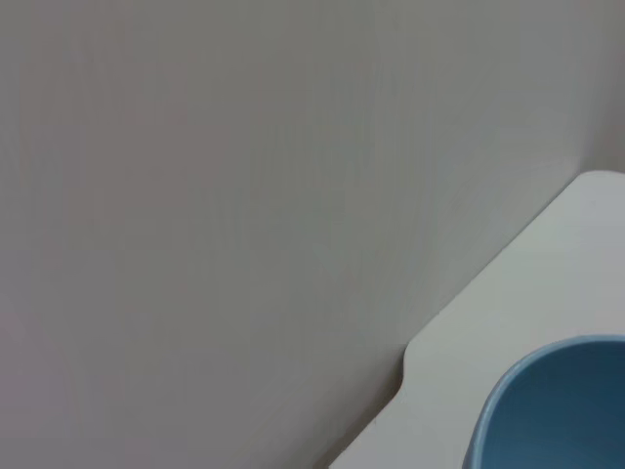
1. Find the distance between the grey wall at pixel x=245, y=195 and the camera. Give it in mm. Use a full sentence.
In camera coordinates, the grey wall at pixel x=245, y=195 has a depth of 308 millimetres.
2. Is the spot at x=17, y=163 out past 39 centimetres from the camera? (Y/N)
N
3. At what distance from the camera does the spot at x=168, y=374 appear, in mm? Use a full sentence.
The camera is separated from the spot at x=168, y=374 by 303 millimetres.
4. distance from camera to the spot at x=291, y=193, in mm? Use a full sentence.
Measured from the camera, the spot at x=291, y=193 is 335 millimetres away.
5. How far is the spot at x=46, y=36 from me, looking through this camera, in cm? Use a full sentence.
Relative to the camera, the spot at x=46, y=36 sits at a depth of 21.3 centimetres.
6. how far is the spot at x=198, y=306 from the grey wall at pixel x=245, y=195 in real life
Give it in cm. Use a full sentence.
The Euclidean distance from the grey wall at pixel x=245, y=195 to the spot at x=198, y=306 measures 6.2 centimetres.
